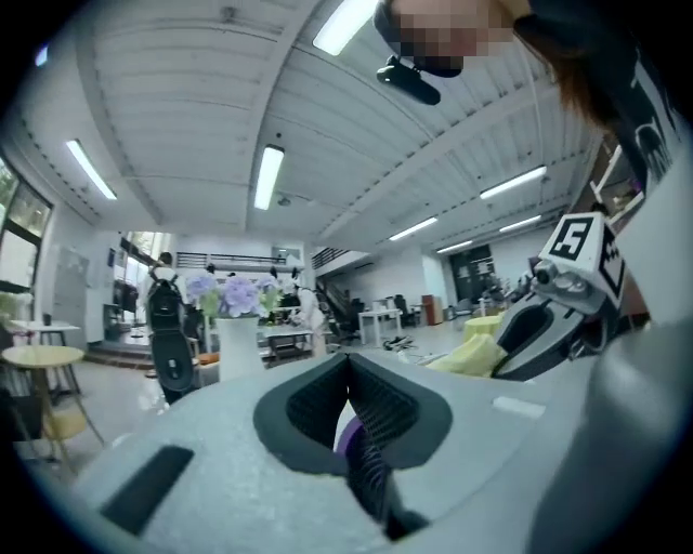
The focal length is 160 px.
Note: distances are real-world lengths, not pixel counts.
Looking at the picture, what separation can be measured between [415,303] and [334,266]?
9.837 ft

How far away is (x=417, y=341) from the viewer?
328.1 centimetres

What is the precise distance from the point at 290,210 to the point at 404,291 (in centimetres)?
398.5

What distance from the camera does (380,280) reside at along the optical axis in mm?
5506

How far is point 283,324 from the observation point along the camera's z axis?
2.95 meters

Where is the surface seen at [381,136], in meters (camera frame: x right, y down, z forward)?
(0.418, -1.663, 1.676)

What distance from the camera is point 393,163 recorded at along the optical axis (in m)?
2.13

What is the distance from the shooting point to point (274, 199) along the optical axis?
2.72 metres

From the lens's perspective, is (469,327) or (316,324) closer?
(469,327)

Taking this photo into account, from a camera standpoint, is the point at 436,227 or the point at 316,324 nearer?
the point at 316,324

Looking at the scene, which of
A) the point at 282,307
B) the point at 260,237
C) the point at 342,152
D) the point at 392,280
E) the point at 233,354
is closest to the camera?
the point at 233,354

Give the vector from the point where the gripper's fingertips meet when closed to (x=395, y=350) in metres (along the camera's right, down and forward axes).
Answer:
(0.925, 1.514, 2.826)

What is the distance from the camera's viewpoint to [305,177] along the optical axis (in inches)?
91.36

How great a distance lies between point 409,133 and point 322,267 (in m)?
5.09

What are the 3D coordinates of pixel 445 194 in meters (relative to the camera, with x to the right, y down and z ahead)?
(1.946, -1.520, 2.806)

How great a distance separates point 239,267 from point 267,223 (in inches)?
47.02

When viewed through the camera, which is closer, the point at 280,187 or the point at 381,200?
the point at 280,187

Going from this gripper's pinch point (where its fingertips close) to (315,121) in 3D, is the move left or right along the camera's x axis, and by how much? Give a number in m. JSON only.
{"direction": "left", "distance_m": 0.370}

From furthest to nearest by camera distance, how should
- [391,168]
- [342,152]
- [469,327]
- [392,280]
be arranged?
[392,280] → [391,168] → [342,152] → [469,327]

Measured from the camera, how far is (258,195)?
2.03 m

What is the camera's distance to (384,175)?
238.3 cm

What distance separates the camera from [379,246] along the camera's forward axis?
5.17 m

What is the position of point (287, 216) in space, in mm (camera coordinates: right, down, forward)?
(-1323, -1166, 3354)

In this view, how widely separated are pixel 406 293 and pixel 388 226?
2201mm

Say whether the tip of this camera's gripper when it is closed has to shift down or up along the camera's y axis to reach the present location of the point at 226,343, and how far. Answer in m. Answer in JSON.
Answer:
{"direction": "down", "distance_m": 0.072}

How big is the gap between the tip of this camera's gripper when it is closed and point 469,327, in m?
1.88

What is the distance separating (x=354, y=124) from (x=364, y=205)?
1.49 m
